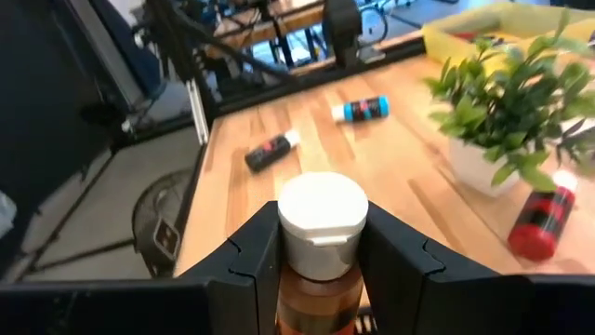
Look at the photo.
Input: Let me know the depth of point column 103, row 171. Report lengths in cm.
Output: 266.9
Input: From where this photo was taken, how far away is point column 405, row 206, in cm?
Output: 36.5
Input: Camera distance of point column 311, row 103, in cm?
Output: 67.2
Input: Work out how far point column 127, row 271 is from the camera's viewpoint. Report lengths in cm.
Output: 158.6
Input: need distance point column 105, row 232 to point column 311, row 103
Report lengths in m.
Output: 1.844
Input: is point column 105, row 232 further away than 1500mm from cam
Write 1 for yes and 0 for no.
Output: 1
